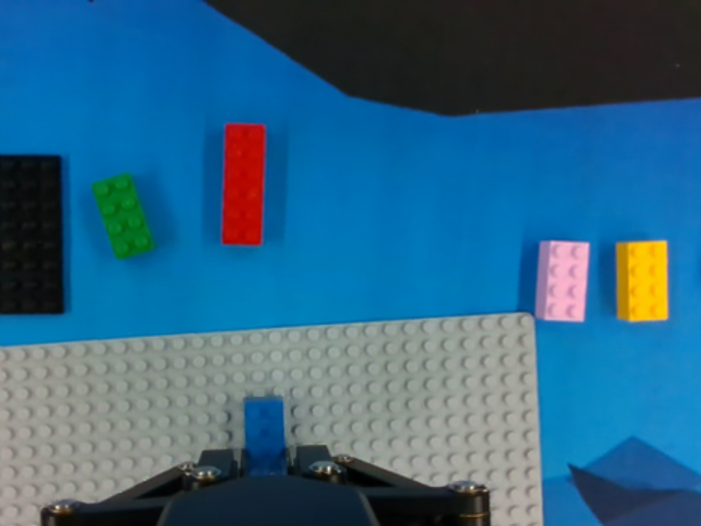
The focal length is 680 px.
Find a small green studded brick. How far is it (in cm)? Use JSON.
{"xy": [113, 190], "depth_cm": 27.1}
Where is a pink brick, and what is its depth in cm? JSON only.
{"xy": [564, 256], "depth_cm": 27.6}
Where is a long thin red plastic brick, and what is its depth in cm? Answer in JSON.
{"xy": [244, 170], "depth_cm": 27.3}
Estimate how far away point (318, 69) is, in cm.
27.9
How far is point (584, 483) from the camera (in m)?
0.29
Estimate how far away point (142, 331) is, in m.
0.28
